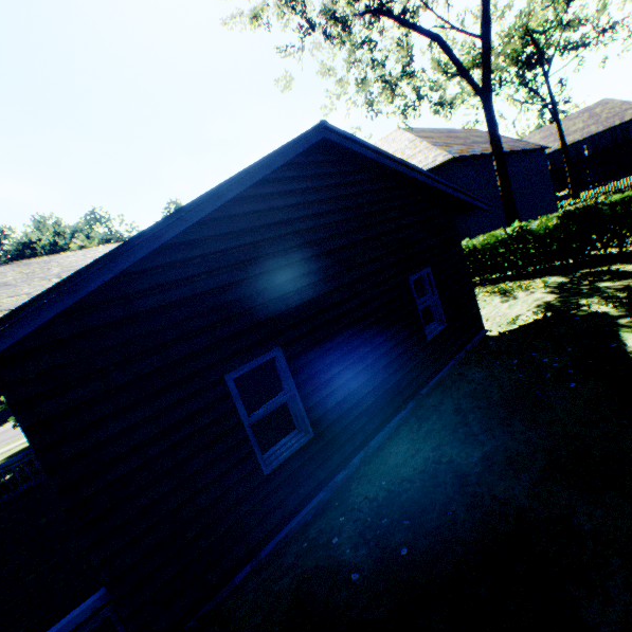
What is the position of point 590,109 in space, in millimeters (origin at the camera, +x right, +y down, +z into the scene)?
(40146, -30227, 50671)

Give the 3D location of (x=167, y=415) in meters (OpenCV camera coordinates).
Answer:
(-1.82, 1.22, 4.11)

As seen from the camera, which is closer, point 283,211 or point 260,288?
point 260,288

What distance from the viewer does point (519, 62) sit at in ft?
113

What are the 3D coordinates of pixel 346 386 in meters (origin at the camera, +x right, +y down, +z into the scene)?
(0.56, 1.30, 6.17)

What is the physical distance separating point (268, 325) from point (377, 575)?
3378mm

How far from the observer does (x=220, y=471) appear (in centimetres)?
446

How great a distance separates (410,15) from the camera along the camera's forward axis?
609 inches

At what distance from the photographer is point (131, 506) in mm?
3747

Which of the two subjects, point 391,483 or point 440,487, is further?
point 391,483

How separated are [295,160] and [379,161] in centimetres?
181

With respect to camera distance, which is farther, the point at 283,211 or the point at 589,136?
the point at 589,136

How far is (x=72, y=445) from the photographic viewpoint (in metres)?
3.47

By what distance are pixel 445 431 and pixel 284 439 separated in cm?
379

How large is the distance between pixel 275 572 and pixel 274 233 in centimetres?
474

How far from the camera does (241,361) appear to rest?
4856 millimetres

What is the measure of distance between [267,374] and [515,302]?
9.34 meters

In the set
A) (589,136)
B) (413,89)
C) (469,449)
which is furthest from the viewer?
(589,136)

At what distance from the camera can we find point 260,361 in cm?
505

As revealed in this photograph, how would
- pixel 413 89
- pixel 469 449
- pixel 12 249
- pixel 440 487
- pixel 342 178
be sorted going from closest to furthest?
pixel 440 487 < pixel 469 449 < pixel 342 178 < pixel 413 89 < pixel 12 249

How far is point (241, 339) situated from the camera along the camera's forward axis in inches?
193

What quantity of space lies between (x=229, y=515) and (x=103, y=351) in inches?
105

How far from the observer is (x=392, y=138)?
25.2 metres
